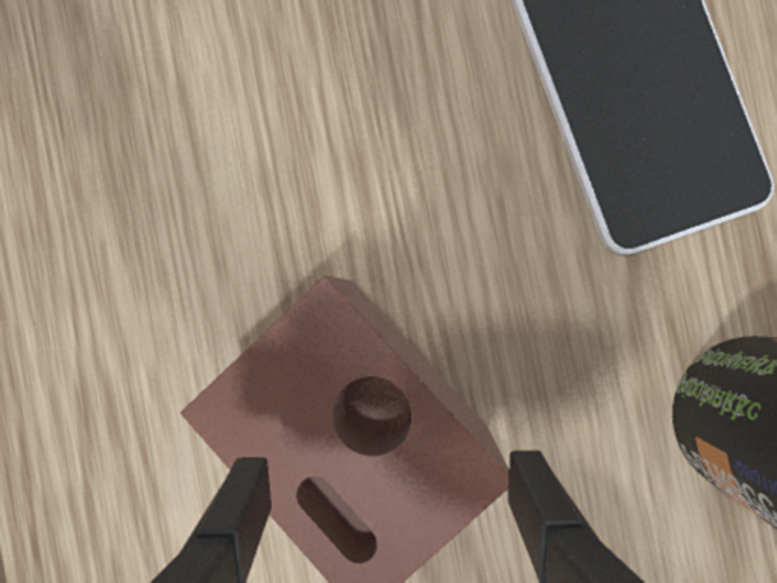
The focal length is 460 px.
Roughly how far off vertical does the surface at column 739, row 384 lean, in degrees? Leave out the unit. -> 1
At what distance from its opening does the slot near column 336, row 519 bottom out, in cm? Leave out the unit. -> 1.5
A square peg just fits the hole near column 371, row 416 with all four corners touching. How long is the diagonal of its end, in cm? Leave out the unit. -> 2.8
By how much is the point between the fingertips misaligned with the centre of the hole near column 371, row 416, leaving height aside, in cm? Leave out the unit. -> 1.1
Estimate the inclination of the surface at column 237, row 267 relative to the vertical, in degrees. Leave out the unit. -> 90
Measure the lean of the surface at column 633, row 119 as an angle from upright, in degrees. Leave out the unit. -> 90
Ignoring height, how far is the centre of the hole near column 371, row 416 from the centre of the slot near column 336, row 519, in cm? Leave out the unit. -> 3.8
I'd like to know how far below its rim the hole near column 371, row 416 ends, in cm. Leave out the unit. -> 2.3
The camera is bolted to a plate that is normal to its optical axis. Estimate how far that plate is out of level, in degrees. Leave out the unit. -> 4
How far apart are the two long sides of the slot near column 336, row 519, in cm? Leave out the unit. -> 1.3
